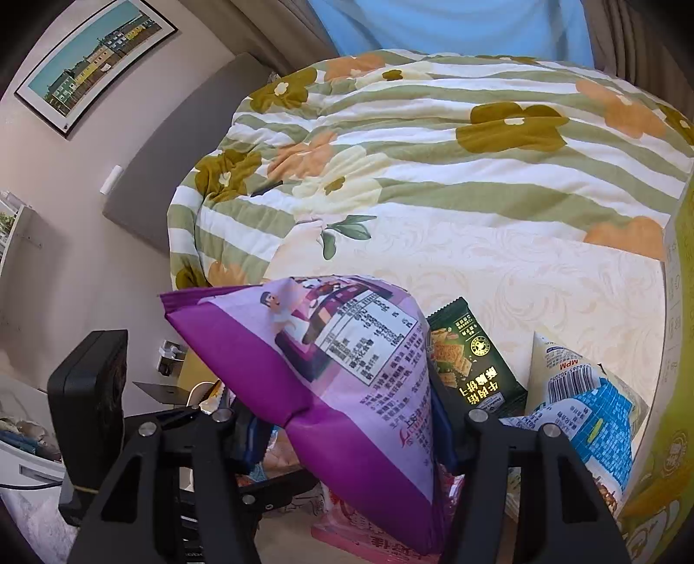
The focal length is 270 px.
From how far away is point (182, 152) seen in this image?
0.842 meters

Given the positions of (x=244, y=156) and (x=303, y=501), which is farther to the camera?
(x=244, y=156)

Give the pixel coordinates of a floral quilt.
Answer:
(434, 130)

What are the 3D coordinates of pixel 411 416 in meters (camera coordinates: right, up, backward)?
(0.020, -0.038, -0.077)

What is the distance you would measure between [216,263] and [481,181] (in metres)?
0.744

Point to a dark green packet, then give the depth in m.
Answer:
[473, 360], 0.165 m

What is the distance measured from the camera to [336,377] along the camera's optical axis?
7.8cm

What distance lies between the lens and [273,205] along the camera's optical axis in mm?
697

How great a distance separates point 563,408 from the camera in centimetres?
8.0

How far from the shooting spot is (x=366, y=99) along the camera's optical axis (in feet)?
2.182

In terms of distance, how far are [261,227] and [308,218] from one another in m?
0.156

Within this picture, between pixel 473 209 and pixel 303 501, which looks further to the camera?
pixel 473 209

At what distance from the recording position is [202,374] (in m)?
0.789

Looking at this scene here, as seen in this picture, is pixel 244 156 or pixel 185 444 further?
pixel 244 156

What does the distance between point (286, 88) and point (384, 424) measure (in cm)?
117.5

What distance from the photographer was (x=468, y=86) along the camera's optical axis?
1.682ft

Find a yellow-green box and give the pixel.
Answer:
(677, 347)

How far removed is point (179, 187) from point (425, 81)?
83.9 cm

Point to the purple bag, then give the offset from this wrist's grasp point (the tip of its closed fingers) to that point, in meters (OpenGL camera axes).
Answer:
[347, 391], offset (-0.002, 0.008, 0.053)

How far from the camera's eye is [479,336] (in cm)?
17.0

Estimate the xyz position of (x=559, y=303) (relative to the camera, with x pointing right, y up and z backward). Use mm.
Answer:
(159, -5, -155)
